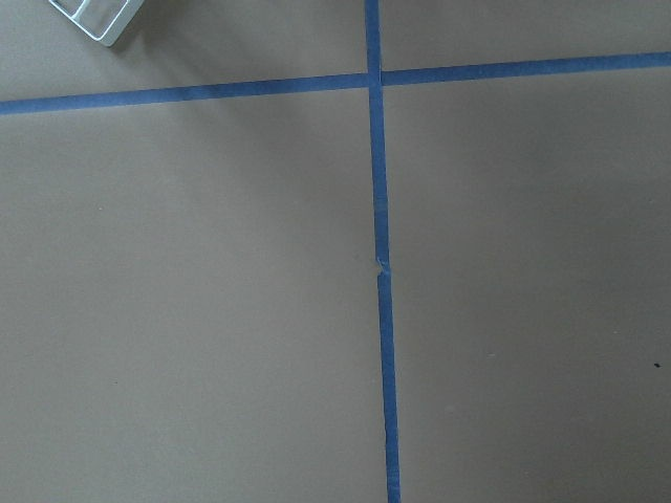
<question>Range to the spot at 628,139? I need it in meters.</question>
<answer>0.337 m.</answer>
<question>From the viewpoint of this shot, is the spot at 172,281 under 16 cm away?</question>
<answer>No.</answer>
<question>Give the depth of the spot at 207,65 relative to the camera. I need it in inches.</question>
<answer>13.8 in.</answer>
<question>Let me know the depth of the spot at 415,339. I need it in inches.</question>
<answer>14.3 in.</answer>
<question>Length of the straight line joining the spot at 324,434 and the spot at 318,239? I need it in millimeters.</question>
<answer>150 mm.</answer>
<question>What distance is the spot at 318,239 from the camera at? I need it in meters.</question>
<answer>0.359 m.</answer>
